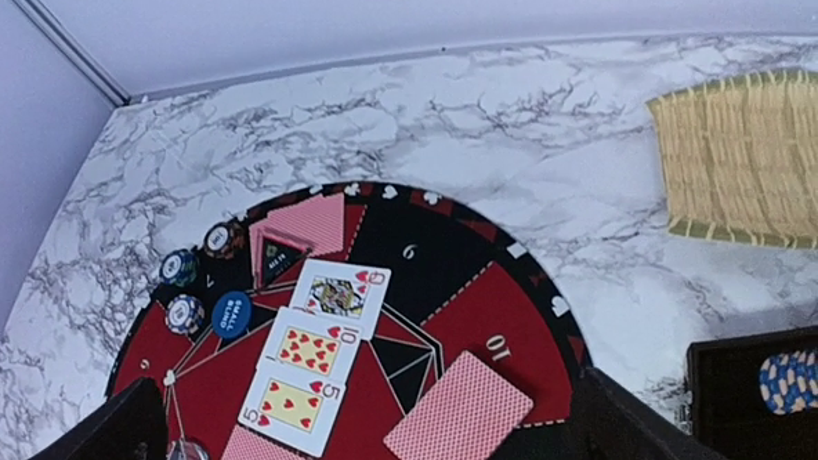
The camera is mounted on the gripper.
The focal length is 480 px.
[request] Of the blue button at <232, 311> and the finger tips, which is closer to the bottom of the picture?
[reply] the finger tips
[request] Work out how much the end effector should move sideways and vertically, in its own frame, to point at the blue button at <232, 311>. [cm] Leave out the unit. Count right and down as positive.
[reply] -12.5, 22.3
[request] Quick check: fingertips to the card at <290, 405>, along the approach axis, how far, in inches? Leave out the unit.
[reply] 6.7
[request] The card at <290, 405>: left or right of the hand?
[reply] left
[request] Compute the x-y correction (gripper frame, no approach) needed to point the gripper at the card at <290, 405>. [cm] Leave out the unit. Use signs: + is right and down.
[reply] -6.0, 24.1
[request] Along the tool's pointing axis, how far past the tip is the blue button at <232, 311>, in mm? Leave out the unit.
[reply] 265
